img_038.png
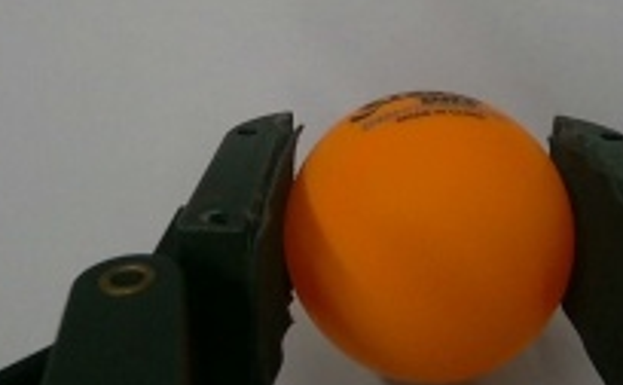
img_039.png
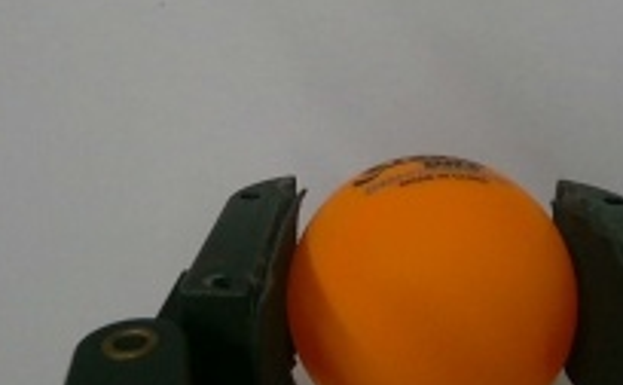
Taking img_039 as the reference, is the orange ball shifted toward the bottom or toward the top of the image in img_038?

Toward the top

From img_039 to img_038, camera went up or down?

Down

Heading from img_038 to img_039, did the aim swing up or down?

Up

